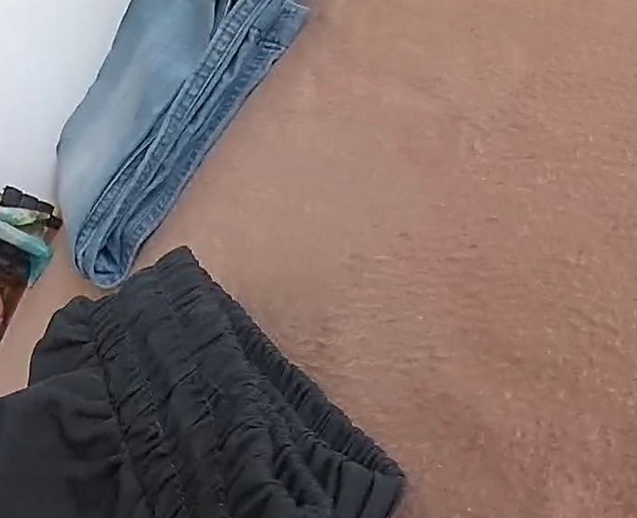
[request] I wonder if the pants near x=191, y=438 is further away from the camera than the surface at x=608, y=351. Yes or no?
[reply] Yes
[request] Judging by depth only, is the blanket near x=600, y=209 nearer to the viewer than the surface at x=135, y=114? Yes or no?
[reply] Yes
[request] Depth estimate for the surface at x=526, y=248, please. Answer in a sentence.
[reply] I'd estimate 5.7 in.
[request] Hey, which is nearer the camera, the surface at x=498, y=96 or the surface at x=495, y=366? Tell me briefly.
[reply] The surface at x=495, y=366, by the look of it.
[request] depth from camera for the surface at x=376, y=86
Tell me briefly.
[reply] Maybe 9.3 in.
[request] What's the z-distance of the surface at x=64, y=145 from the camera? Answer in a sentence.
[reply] It's about 19.4 in away.
